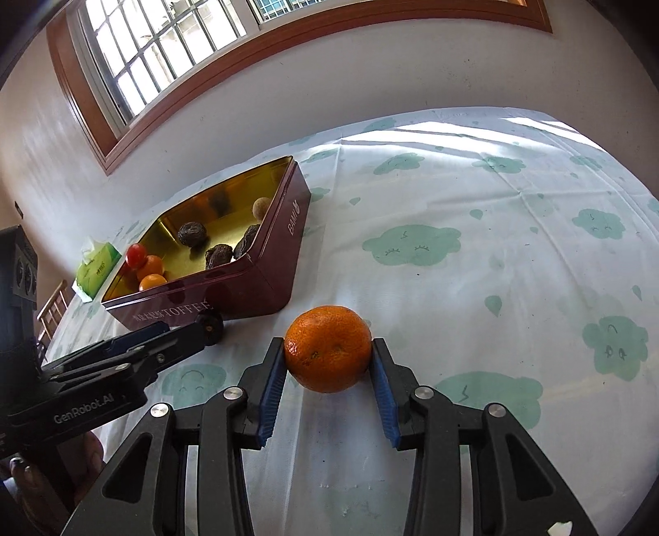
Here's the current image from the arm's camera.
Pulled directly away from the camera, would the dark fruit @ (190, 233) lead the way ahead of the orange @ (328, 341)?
Yes
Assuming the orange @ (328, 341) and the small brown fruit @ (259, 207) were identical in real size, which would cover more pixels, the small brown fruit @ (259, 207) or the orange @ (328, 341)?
The orange
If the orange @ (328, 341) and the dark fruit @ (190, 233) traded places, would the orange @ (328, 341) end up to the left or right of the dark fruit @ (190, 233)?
Left
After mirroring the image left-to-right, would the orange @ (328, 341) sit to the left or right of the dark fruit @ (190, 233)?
Left
